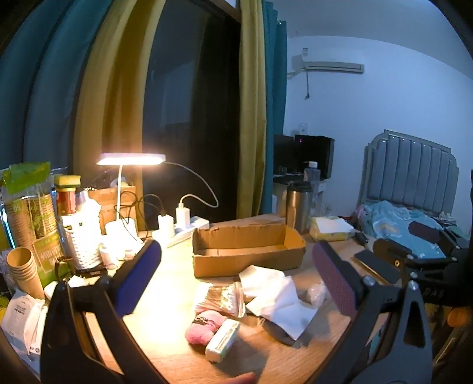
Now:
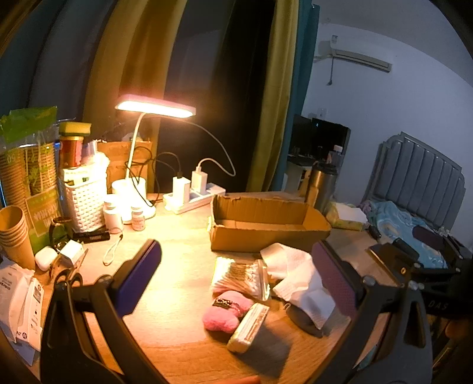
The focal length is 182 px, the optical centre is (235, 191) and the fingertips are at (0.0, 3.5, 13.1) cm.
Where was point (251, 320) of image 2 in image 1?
[222, 333]
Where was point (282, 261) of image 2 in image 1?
[256, 281]
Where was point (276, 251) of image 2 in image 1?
[252, 273]
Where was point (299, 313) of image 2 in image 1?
[273, 326]
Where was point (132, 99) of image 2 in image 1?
[109, 156]
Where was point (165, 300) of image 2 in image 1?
[155, 321]
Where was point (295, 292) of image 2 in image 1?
[265, 307]
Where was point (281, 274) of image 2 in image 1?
[255, 293]
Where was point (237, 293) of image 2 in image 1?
[214, 312]
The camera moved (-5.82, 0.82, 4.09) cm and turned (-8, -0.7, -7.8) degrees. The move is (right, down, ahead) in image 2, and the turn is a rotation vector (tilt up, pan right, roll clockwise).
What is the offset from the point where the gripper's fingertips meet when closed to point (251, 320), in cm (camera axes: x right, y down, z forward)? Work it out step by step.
In image 1: (222, 333)
Lens distortion: too large to triangulate
Estimated depth ≈ 17.5 cm
Right of the camera ≈ 2.0 cm
Down from the camera ≈ 15.4 cm
Offset = (right, down, depth) - fingertips = (2.0, 15.4, 17.5) - (0.0, 3.5, 13.1) = (2.0, 11.9, 4.4) cm
Between the fingers? no
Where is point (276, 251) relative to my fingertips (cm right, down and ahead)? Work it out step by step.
In image 1: (252, 273)
Lens distortion: too large to triangulate
Estimated depth ≈ 31.7 cm
Right of the camera ≈ 7.7 cm
Down from the camera ≈ 11.3 cm
Offset = (right, down, depth) - fingertips = (7.7, 11.3, 31.7) - (0.0, 3.5, 13.1) = (7.7, 7.8, 18.6) cm
Between the fingers? no
